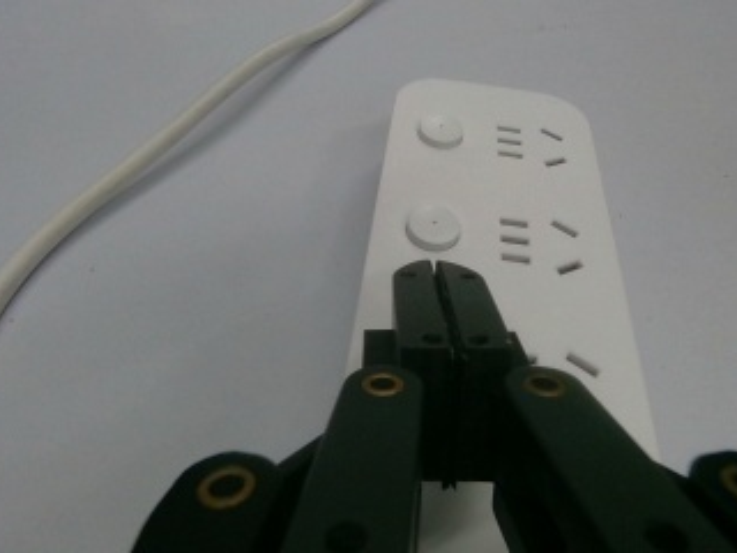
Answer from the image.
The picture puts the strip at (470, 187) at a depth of one hundred forty-five millimetres.
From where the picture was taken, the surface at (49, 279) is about one hundred fifty-five millimetres away.
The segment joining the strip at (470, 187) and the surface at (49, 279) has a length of one hundred thirty-one millimetres.
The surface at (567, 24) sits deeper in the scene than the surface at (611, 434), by two hundred twelve millimetres.
